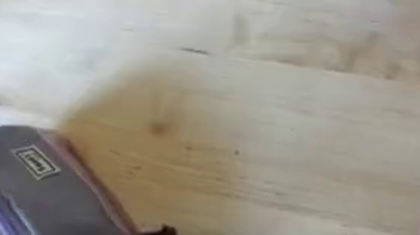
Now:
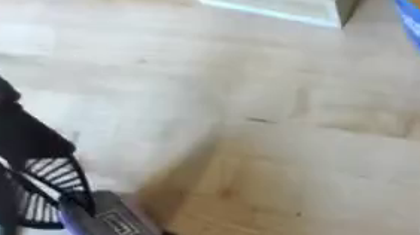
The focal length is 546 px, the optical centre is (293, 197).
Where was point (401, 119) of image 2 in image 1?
[343, 52]
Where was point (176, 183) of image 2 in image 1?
[101, 118]
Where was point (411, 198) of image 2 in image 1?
[352, 135]
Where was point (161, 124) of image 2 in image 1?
[84, 52]
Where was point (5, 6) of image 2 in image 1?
out of view
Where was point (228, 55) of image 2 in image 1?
out of view
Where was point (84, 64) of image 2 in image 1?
out of view
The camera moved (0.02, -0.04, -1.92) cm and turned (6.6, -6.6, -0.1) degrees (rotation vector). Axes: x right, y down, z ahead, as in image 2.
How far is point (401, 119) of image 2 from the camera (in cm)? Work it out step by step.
In image 1: (343, 52)
Lens distortion: small
With the camera's turn undone = (343, 52) rotated by (-6.6, 6.6, 0.1) degrees = (406, 116)
Shift in x = 406 − 401 = 5 px, too small to triangulate
Depth ≈ 52.4 cm
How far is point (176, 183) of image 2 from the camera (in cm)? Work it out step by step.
In image 1: (101, 118)
Lens distortion: small
With the camera's turn undone = (101, 118) rotated by (-6.6, 6.6, 0.1) degrees = (171, 183)
Shift in x = 171 − 176 = -5 px, too small to triangulate
Depth ≈ 55.9 cm
